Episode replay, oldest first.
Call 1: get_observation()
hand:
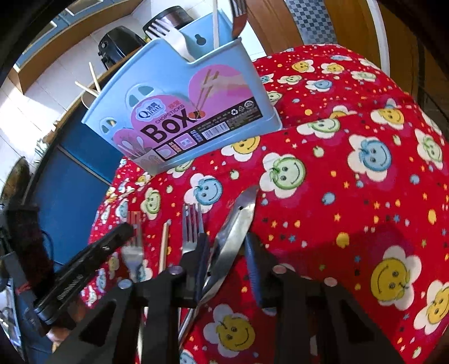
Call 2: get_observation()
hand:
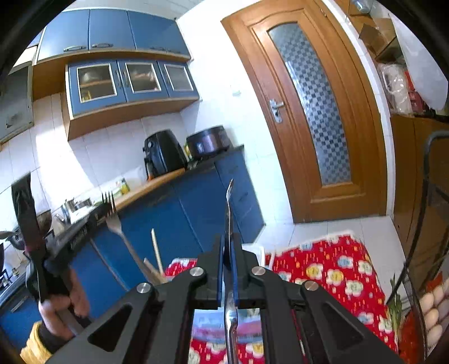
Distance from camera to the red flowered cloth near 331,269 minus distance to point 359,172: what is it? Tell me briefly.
-67.0cm.

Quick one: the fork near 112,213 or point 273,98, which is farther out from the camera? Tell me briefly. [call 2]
Point 273,98 is further away.

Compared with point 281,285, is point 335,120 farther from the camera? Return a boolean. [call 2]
True

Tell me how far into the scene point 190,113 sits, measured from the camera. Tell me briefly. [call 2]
Close to 148.8cm.

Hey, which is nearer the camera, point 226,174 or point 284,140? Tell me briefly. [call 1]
Point 284,140 is closer.

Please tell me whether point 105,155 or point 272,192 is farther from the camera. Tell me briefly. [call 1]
Point 105,155, by depth.

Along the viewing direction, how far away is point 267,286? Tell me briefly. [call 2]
6.6cm.

